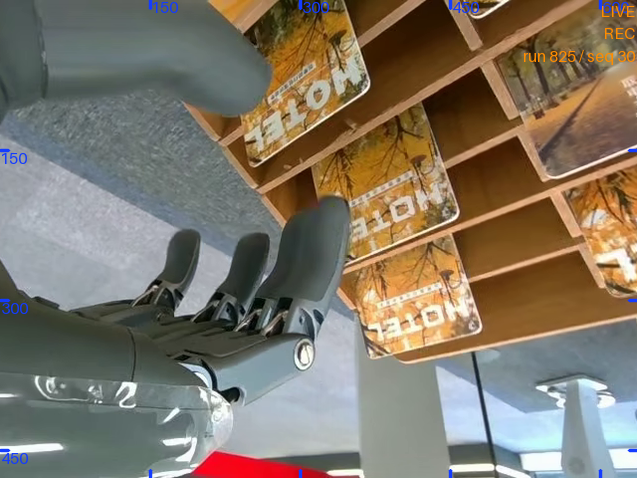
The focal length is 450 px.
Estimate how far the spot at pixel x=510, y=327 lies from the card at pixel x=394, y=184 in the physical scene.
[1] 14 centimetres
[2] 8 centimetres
2

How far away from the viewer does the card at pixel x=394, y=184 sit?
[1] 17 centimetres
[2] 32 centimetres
1

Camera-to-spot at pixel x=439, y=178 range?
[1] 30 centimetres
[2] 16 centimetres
2

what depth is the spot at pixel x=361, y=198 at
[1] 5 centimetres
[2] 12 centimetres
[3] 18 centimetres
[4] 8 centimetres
3

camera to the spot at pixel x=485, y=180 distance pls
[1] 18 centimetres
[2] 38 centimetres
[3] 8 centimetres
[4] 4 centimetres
1

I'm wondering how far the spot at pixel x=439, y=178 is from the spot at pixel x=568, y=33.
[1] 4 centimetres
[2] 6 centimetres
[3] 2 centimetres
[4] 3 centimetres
2

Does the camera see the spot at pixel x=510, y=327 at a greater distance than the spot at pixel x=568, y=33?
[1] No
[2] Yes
2

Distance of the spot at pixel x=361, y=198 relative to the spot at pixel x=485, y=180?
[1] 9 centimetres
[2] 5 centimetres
2

